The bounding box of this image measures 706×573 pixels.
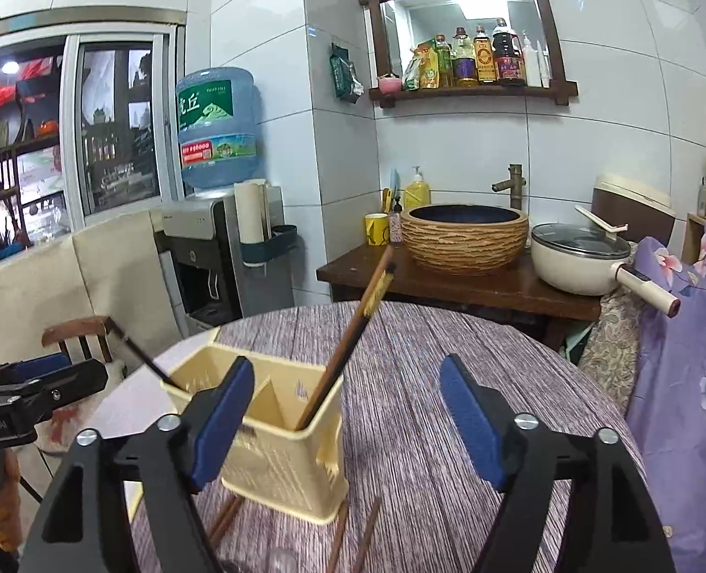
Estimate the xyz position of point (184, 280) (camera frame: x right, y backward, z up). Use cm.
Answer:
(-58.6, -97.5, 1.6)

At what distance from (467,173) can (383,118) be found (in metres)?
0.395

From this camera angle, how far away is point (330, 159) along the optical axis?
924 millimetres

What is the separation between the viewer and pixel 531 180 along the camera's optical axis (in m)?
0.915

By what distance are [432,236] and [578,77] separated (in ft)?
2.689

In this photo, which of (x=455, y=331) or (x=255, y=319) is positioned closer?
(x=455, y=331)

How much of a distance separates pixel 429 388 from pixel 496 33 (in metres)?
1.059

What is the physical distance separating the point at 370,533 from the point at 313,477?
105 millimetres

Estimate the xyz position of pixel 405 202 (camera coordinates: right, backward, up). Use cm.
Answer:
(19.3, -110.2, 30.4)

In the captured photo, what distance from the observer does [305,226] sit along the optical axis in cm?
97.8

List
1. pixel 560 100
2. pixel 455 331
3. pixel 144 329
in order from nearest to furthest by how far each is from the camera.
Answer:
pixel 455 331 < pixel 560 100 < pixel 144 329

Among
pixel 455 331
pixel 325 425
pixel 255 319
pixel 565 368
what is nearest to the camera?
pixel 325 425

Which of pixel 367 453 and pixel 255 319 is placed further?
pixel 255 319

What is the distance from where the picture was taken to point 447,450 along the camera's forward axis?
0.310 m

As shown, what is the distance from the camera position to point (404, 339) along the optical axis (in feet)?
1.768

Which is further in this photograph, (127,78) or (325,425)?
(127,78)

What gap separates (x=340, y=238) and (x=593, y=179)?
36.29 inches

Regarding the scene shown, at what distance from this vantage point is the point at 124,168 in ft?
2.698

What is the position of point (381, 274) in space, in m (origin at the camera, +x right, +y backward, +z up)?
(0.019, -0.209, 0.008)

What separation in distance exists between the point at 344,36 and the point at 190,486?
1.234 m

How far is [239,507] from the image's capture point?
0.813ft

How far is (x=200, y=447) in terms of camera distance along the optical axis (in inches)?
2.69

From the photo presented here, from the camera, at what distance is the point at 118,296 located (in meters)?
0.814
